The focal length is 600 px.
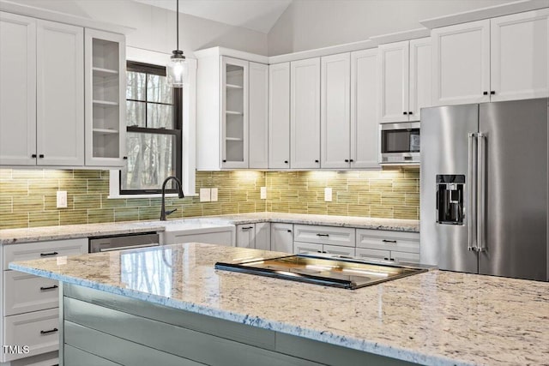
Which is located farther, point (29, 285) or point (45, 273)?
point (29, 285)

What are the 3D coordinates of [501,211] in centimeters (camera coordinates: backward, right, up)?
(-386, 146, -18)

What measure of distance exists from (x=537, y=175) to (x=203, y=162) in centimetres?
293

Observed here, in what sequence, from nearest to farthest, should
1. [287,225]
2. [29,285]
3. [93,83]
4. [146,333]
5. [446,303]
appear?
[446,303], [146,333], [29,285], [93,83], [287,225]

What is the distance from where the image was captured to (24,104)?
160 inches

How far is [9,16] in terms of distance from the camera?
3.96 m

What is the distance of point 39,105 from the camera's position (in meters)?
4.14

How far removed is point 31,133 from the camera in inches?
161

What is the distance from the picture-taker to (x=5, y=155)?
3.95 m

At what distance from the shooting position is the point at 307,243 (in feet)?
17.0

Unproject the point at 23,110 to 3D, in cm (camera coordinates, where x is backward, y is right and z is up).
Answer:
(-405, -170, 49)

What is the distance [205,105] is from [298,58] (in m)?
0.98

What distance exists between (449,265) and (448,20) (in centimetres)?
173

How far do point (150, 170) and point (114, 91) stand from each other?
947 mm

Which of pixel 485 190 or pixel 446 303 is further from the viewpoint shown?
pixel 485 190

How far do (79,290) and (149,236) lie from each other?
196 cm

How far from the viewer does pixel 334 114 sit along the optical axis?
17.5 ft

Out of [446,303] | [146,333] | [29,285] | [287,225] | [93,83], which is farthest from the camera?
[287,225]

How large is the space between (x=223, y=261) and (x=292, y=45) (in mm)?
3972

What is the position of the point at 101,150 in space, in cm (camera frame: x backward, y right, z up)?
(-452, -131, 25)

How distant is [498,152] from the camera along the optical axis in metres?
3.87

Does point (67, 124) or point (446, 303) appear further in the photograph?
point (67, 124)

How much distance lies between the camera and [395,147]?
4773mm
